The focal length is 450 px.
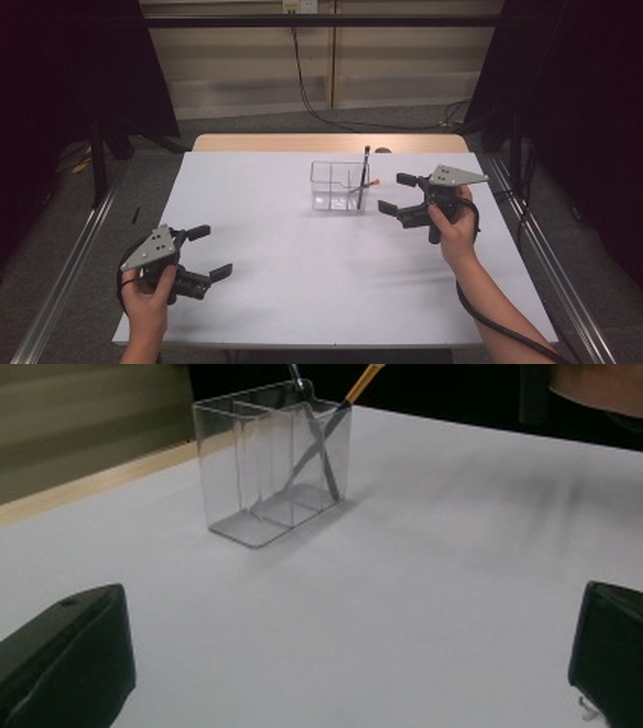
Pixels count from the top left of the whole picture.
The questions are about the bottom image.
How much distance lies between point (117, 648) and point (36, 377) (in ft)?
5.286

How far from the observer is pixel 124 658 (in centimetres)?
7.9

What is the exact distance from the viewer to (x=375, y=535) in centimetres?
37.1

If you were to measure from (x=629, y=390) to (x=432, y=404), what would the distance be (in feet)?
2.103

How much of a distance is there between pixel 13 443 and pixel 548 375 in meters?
1.485

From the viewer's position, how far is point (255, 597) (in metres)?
0.291

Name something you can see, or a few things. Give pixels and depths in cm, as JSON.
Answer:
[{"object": "organizer", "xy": [273, 466], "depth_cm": 32.7}]

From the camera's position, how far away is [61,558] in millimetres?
325

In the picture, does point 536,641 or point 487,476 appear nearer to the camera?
point 536,641

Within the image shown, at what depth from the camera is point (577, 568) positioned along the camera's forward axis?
33.6 cm

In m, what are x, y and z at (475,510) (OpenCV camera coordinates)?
(0.139, -0.032, 0.415)

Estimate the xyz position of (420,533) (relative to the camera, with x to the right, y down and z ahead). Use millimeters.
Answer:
(82, -10, 376)

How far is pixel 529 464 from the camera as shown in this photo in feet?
1.730

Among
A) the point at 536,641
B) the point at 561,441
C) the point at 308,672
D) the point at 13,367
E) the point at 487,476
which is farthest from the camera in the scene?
the point at 13,367

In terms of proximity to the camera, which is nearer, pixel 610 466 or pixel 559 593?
pixel 559 593

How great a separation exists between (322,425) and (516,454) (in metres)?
0.307

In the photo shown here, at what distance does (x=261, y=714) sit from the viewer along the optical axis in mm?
210

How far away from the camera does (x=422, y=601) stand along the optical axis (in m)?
0.294
